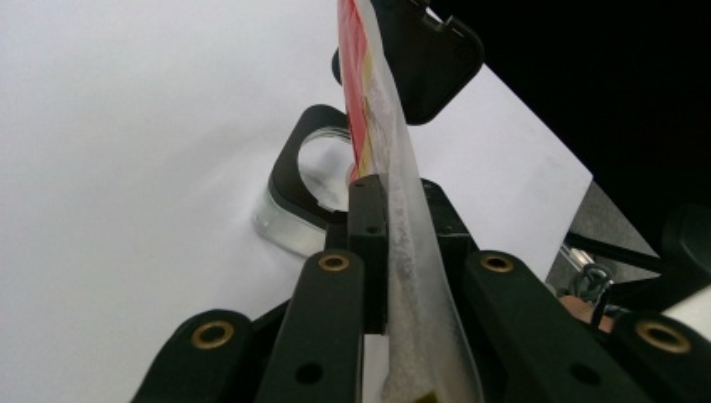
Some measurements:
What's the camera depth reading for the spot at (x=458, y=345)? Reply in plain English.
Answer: The spot at (x=458, y=345) has a depth from the camera of 7 cm.
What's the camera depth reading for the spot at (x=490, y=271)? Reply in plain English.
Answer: The spot at (x=490, y=271) has a depth from the camera of 7 cm.
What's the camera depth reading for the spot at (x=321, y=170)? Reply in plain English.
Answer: The spot at (x=321, y=170) has a depth from the camera of 31 cm.
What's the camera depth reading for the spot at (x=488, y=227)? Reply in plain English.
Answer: The spot at (x=488, y=227) has a depth from the camera of 36 cm.
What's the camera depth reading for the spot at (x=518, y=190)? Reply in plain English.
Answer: The spot at (x=518, y=190) has a depth from the camera of 39 cm.
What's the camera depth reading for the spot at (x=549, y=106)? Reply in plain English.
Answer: The spot at (x=549, y=106) has a depth from the camera of 109 cm.
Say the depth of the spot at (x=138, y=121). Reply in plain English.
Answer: The picture puts the spot at (x=138, y=121) at a depth of 26 cm.
